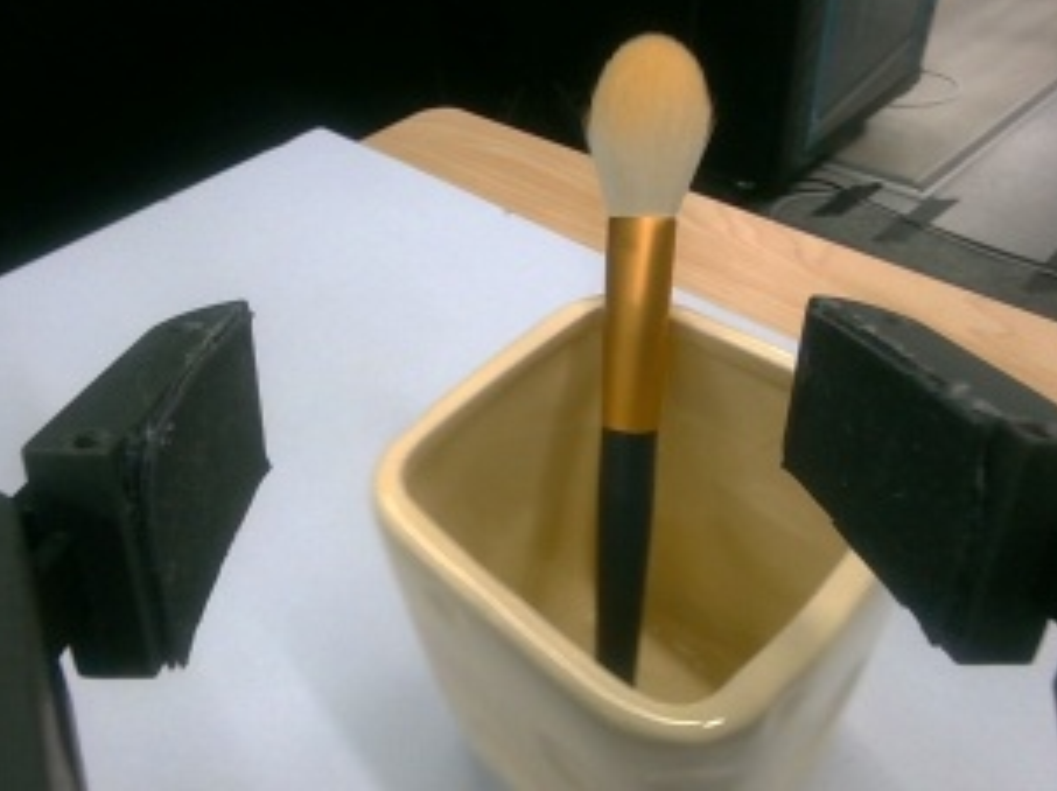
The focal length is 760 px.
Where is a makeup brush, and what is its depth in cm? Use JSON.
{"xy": [649, 187], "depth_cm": 15.8}
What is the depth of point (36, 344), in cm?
39.3
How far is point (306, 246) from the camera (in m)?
0.43
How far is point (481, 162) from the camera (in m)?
0.51
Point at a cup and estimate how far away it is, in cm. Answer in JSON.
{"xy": [768, 607], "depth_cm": 19.0}
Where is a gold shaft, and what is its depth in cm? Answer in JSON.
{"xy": [638, 236], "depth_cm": 16.1}
